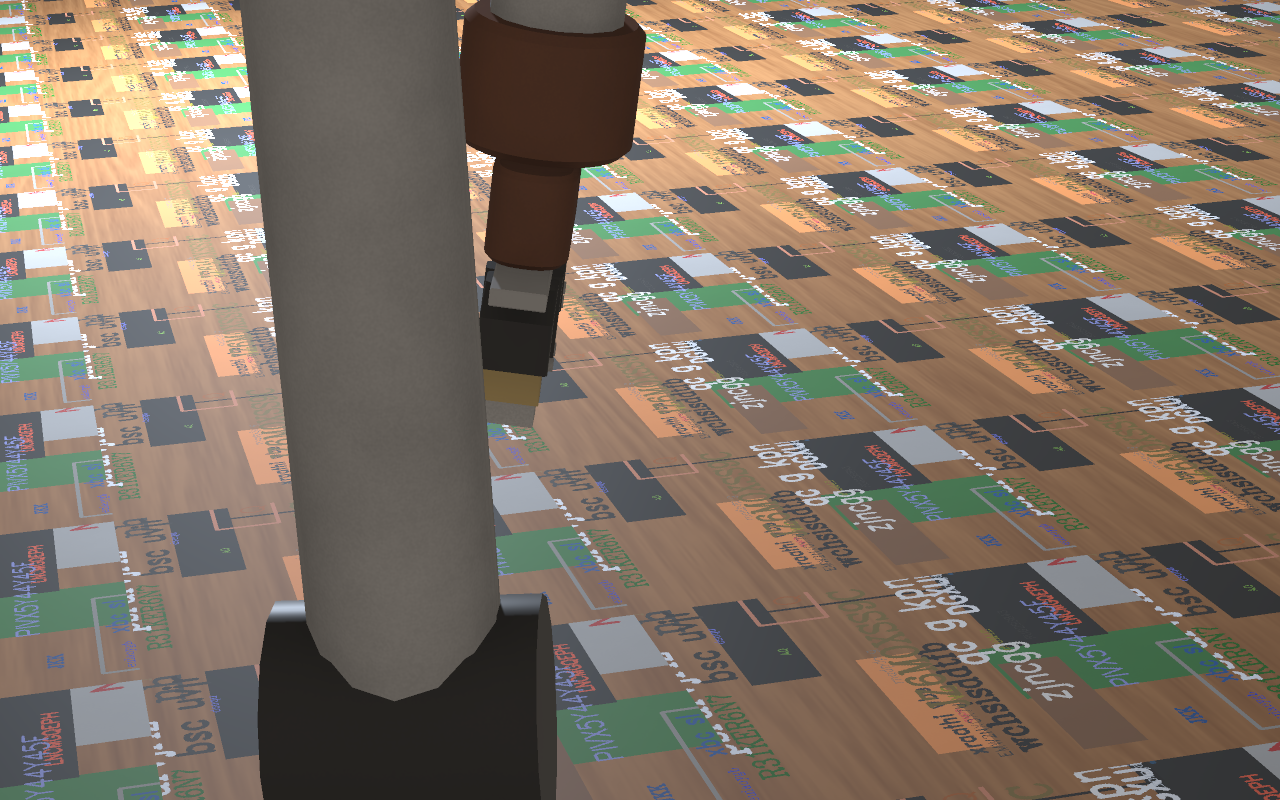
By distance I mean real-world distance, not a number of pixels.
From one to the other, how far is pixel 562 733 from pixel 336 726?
355mm

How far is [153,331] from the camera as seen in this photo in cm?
149.9

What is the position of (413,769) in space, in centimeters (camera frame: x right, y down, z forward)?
(-5.1, 8.2, 58.1)

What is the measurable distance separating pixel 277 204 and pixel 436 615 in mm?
99

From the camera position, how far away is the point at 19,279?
5.371 feet

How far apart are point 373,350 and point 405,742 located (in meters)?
0.092

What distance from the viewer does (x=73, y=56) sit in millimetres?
2516

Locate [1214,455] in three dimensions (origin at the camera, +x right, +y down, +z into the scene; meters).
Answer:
(0.265, 0.026, 1.201)

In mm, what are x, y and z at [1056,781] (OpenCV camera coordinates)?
(140, 128, 876)

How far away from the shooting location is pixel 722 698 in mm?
955

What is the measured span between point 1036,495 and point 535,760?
0.612 metres

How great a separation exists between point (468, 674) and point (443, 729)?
13 mm

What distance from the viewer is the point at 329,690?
1.914 feet

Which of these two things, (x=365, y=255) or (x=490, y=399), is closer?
(x=365, y=255)

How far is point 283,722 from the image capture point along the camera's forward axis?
0.582m

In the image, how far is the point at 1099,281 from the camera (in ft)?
4.974

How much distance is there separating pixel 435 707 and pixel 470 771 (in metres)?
0.016

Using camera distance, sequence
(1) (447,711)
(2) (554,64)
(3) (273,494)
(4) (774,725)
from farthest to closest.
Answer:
(3) (273,494) → (4) (774,725) → (2) (554,64) → (1) (447,711)

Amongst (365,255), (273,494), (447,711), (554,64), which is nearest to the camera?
(365,255)

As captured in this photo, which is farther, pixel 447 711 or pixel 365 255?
pixel 447 711

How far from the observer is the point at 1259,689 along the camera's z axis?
0.942 m

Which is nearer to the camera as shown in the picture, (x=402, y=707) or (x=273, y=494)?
(x=402, y=707)

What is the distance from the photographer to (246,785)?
0.901 m
